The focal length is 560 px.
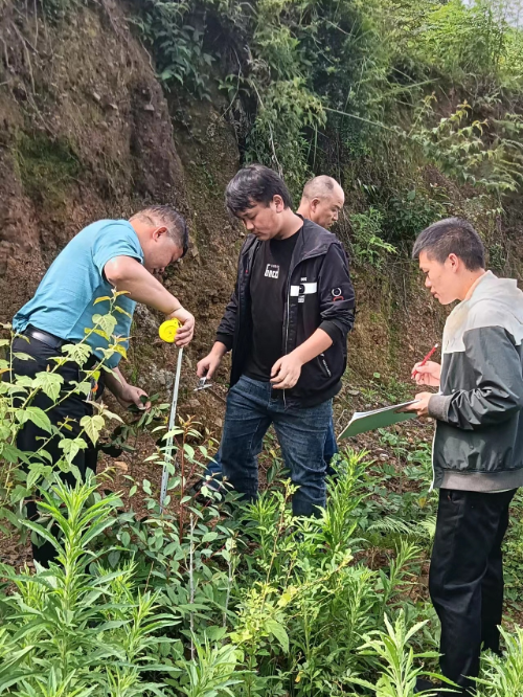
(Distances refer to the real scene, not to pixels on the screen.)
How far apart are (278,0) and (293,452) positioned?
190 inches

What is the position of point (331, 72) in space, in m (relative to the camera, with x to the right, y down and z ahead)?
(0.85, -3.35, 6.85)

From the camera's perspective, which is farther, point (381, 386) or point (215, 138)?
point (381, 386)

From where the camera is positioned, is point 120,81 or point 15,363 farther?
point 120,81

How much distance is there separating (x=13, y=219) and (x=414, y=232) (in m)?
5.69

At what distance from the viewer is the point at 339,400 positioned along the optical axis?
6.42 m

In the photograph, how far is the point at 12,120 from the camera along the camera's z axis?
4277mm

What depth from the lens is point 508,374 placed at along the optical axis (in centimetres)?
236

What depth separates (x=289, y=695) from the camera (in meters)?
2.44

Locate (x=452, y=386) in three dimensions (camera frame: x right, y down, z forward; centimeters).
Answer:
(88, 18, 261)

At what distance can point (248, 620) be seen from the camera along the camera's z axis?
1.90 m

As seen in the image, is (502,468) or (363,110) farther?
(363,110)

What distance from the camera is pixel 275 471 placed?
3248mm

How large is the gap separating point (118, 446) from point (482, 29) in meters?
8.91

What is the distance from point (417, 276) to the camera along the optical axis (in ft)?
27.3

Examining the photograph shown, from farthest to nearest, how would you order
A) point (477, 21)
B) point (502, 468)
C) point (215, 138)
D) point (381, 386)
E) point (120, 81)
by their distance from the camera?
point (477, 21) → point (381, 386) → point (215, 138) → point (120, 81) → point (502, 468)

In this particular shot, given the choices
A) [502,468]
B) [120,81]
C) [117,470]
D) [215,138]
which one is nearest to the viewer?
[502,468]

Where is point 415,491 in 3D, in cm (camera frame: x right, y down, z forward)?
(142, 131, 518)

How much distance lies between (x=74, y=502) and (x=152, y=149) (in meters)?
4.34

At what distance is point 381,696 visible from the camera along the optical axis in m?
1.51

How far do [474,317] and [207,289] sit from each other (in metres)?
3.46

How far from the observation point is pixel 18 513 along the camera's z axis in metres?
2.08

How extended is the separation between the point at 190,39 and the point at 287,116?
1303 mm
